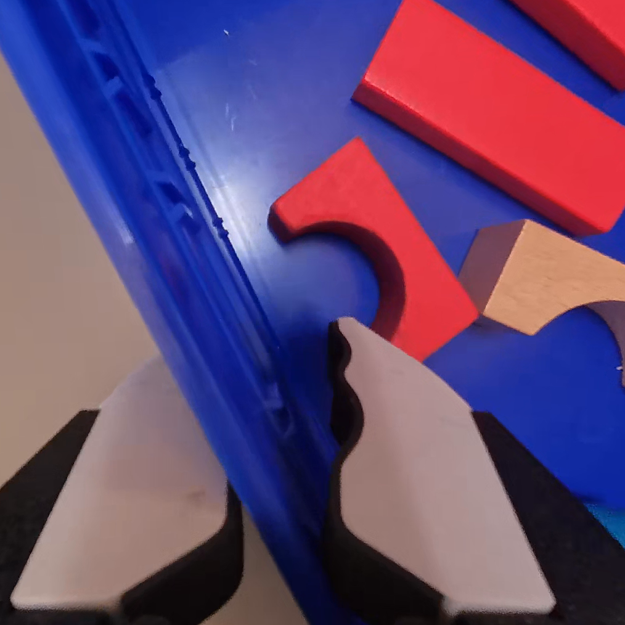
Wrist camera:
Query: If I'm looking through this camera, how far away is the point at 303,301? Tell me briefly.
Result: From the lens, the point at 303,301 is about 0.166 meters away.
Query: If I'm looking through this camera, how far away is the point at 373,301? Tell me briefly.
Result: From the lens, the point at 373,301 is about 0.168 meters away.
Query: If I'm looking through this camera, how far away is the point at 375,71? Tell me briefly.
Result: From the lens, the point at 375,71 is about 0.151 meters away.
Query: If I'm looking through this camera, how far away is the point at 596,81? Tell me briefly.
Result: From the lens, the point at 596,81 is about 0.177 meters away.
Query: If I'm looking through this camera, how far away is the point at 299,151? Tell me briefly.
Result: From the lens, the point at 299,151 is about 0.164 meters away.
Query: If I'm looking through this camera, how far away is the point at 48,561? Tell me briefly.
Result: From the lens, the point at 48,561 is about 0.061 meters away.
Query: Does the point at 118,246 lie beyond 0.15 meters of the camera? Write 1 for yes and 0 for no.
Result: 0
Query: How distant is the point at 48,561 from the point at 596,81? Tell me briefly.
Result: distance from the point at 596,81 to the point at 48,561 is roughly 0.201 meters
